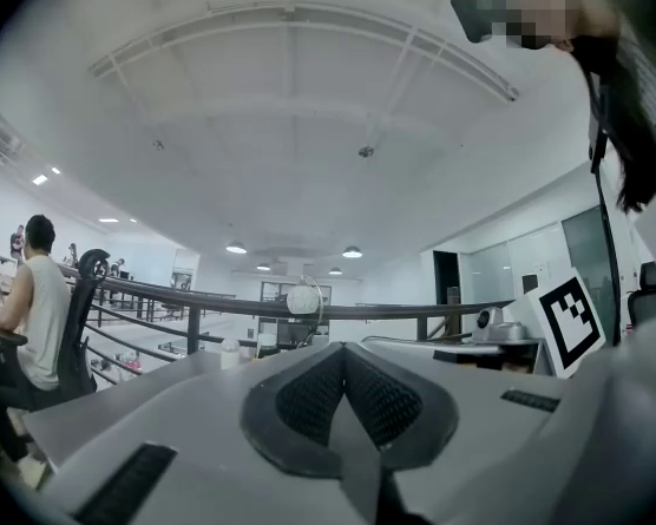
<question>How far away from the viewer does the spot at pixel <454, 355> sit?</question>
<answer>~0.09 metres</answer>
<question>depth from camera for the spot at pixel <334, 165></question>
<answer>~3.18 metres</answer>
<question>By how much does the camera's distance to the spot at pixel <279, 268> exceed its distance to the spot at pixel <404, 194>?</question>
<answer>~2.98 metres</answer>
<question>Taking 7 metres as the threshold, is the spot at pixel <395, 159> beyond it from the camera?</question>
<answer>no</answer>
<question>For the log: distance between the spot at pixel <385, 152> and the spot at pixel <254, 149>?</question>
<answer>~2.38 metres</answer>
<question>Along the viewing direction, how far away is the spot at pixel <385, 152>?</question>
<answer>~2.76 metres</answer>
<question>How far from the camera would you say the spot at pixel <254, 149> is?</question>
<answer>~2.84 metres</answer>
